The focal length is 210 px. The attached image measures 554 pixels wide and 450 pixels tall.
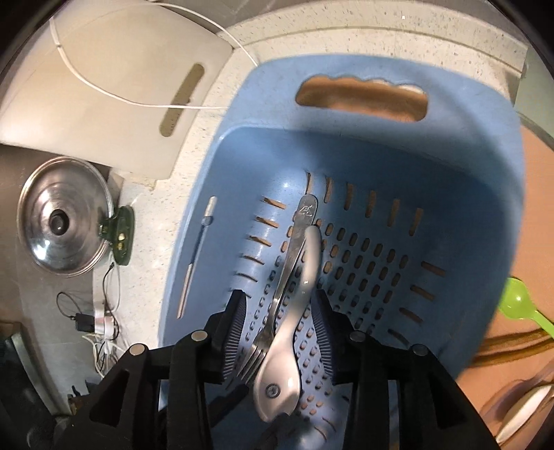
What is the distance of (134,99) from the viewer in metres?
0.20

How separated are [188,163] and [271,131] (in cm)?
21.4

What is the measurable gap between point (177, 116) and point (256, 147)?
22.9 cm

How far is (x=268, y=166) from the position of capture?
0.544 feet

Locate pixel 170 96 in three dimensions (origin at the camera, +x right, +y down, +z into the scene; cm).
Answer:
(-16.5, -22.0, 24.3)

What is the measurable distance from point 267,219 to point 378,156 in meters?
0.12

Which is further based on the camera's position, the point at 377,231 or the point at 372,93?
the point at 377,231

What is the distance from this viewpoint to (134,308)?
350 mm

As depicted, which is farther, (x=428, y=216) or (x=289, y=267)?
(x=289, y=267)

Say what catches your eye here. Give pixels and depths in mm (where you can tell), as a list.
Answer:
- white cutting board (114, 87)
- steel pot lid (64, 218)
- blue perforated basket (450, 166): 62 mm
- metal fork (298, 242): 174 mm
- thin white cable (155, 106)
- green plastic spoon (519, 301)

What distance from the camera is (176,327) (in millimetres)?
160

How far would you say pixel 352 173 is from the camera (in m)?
0.13

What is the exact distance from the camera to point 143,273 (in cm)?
32.8

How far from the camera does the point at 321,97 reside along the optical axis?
0.10 metres

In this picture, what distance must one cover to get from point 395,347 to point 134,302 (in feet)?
1.46

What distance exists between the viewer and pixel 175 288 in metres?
0.15

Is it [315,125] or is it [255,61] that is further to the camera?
[255,61]

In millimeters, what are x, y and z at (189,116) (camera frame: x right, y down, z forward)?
(-142, -198, 280)
